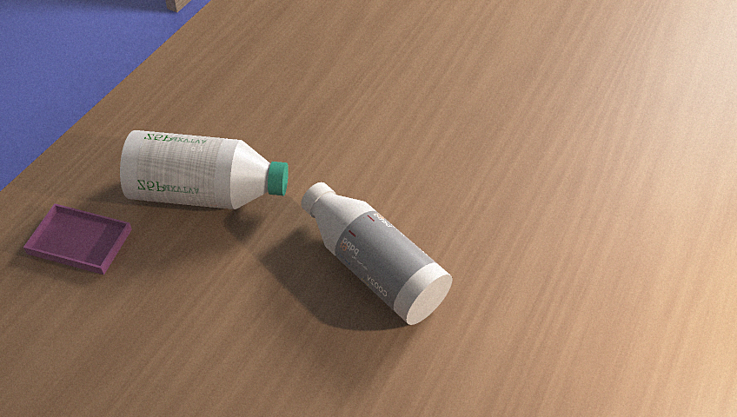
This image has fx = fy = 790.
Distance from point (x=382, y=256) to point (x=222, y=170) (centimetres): 16.1 cm
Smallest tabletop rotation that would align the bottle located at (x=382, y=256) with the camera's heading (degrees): 44°
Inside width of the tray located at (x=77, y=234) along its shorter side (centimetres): 4.8 cm
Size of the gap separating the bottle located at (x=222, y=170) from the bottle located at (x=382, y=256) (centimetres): 2.0 cm
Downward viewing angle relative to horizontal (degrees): 51°
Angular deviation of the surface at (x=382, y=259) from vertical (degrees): 60°
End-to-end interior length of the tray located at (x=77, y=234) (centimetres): 7.1 cm
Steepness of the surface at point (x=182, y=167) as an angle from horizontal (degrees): 37°
